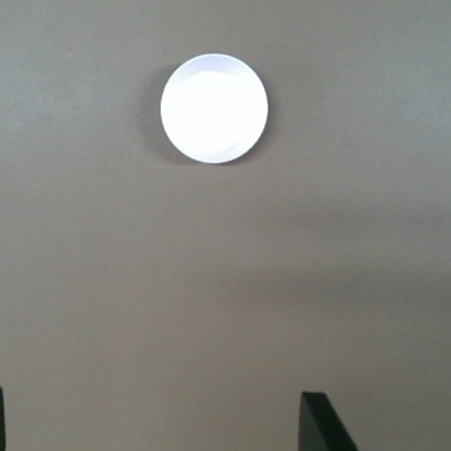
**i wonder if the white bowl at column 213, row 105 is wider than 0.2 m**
No.

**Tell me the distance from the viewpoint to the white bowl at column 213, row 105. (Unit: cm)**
About 60.0 cm.

